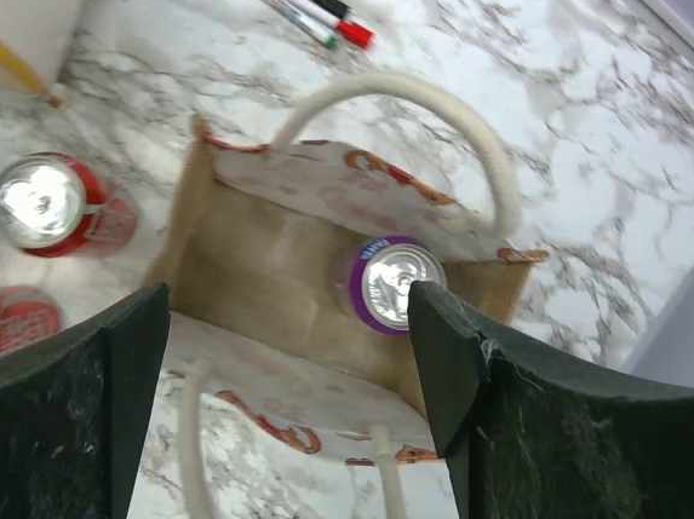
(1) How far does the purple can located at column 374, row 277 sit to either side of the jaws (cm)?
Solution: The TCP must translate sideways to align with the purple can located at column 374, row 277, by 4.8 centimetres right.
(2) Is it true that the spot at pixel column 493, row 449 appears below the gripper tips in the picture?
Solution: Yes.
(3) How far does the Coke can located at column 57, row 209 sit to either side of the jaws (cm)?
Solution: The TCP must translate sideways to align with the Coke can located at column 57, row 209, by 13.9 centimetres left.
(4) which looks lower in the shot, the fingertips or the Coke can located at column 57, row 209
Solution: In the shot, the fingertips appear lower than the Coke can located at column 57, row 209.
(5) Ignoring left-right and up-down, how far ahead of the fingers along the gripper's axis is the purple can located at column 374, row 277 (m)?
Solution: In the pointing direction, the distance still to close between the jaws and the purple can located at column 374, row 277 is 0.087 metres.
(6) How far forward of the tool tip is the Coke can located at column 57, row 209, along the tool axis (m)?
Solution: Along the gripper's pointing direction, the Coke can located at column 57, row 209 lies ahead of the fingertips by 0.106 metres.
